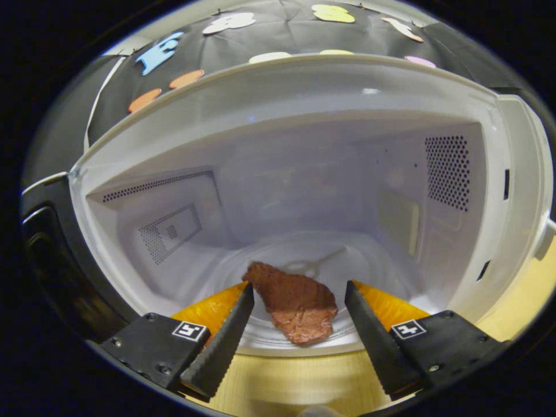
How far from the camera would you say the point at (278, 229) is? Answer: approximately 15.1 inches
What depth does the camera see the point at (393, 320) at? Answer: approximately 2.5 inches
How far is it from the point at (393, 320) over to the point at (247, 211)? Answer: approximately 13.4 inches
